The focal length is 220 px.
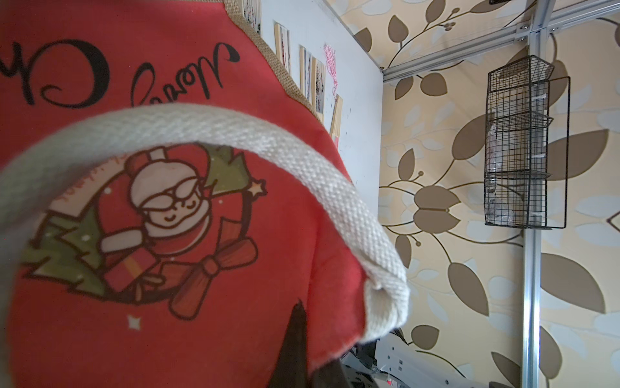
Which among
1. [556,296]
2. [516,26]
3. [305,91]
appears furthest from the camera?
[516,26]

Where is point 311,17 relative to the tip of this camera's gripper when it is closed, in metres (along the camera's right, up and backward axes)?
(0.003, 0.417, -0.385)

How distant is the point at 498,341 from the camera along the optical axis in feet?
1.981

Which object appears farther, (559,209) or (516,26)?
(516,26)

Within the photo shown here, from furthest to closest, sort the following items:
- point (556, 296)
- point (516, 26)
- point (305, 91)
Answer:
1. point (516, 26)
2. point (556, 296)
3. point (305, 91)

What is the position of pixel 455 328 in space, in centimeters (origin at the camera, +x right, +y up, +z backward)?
(45.1, -39.1, -66.8)

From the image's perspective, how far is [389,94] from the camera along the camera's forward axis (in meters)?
0.841

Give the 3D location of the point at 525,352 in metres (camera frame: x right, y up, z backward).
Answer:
(0.553, -0.382, -0.552)

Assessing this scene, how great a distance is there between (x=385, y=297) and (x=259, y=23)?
0.441 meters

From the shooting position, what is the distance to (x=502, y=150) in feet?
1.762

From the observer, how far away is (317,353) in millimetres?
67

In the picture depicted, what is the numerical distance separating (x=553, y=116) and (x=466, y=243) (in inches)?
14.72

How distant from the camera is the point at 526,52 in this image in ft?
1.960

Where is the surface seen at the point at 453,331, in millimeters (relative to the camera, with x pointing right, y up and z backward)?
(446, -401, -671)

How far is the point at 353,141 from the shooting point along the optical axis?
2.100ft

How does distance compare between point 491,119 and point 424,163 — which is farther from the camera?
point 424,163

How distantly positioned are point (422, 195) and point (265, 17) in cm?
66.4

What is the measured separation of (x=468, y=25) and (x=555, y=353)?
0.832 metres

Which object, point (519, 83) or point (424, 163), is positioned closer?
point (519, 83)

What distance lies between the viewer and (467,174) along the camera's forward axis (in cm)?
67.1

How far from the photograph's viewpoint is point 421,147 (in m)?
0.759

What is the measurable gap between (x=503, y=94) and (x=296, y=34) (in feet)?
1.805

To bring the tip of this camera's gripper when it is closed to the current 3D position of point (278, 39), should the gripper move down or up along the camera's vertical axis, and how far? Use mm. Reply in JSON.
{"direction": "up", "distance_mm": 322}

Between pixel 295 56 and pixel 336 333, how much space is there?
480 millimetres

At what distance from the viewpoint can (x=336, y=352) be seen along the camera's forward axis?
67 mm

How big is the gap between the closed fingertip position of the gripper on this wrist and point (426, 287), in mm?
780
